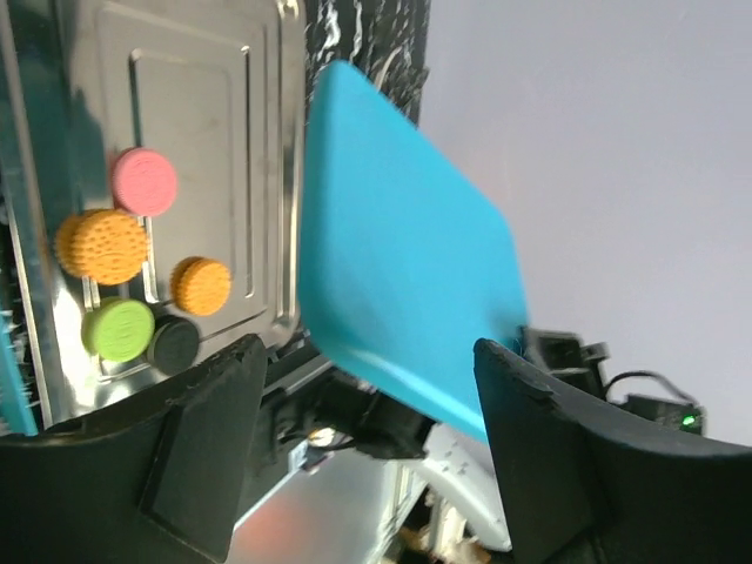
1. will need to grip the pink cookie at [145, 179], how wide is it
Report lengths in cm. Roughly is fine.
4 cm
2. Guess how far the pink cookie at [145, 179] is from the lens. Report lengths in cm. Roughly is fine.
31 cm
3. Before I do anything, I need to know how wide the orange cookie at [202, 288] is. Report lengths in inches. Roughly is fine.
2 in
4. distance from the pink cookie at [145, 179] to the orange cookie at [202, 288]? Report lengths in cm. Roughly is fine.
10 cm
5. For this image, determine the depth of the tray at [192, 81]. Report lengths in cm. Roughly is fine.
33 cm
